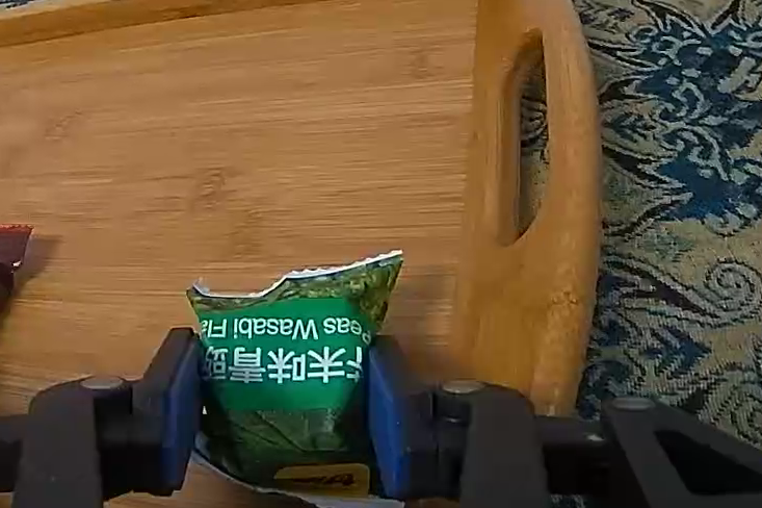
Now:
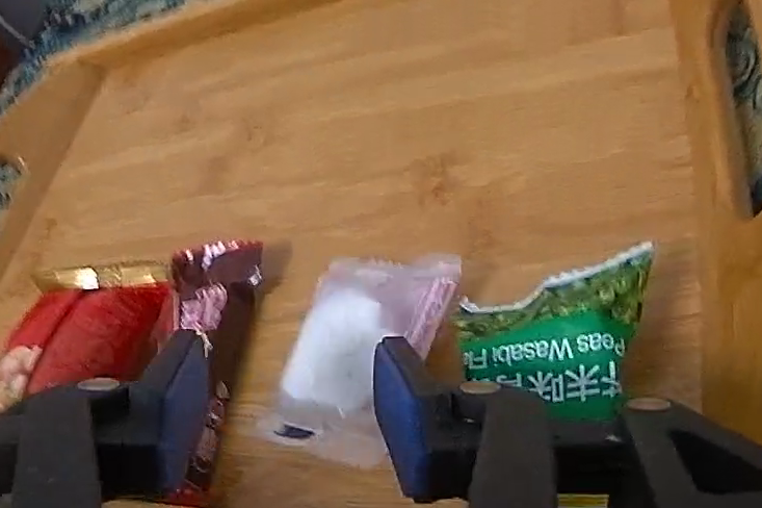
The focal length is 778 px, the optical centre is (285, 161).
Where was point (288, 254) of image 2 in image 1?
[54, 239]
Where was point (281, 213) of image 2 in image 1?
[59, 202]
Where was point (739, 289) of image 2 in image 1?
[489, 311]
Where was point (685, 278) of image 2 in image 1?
[439, 300]
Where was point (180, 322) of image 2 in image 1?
out of view
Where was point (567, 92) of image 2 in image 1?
[356, 124]
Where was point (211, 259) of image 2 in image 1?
out of view
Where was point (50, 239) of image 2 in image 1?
out of view
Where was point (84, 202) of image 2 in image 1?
out of view
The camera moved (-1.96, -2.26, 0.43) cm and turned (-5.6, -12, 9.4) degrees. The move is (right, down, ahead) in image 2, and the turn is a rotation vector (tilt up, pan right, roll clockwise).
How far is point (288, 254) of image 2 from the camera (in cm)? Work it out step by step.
Same point in image 1: (54, 239)
Lens distortion: small
With the camera's turn undone = (54, 239) rotated by (5.6, 12, -9.4) degrees = (232, 183)
Parallax in y = 183 − 254 = -71 px
Pixels from centre = 183 − 161 = 22 px
Depth = (focal length × move down − pixels from centre × move ahead) / parallax = (778 × (-2.26) − 22 × 0.43) / (-71) = (-1758.28 − 9.46) / (-71) = -1767.74 / (-71) = 24.9 cm
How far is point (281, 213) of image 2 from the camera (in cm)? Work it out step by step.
Same point in image 1: (59, 202)
Lens distortion: small
With the camera's turn undone = (59, 202) rotated by (5.6, 12, -9.4) degrees = (231, 148)
Parallax in y = 148 − 213 = -65 px
Pixels from centre = 148 − 161 = -13 px
Depth = (focal length × move down − pixels from centre × move ahead) / parallax = (778 × (-2.26) − (-13) × 0.43) / (-65) = (-1758.28 − (-5.59)) / (-65) = -1752.69 / (-65) = 27.0 cm
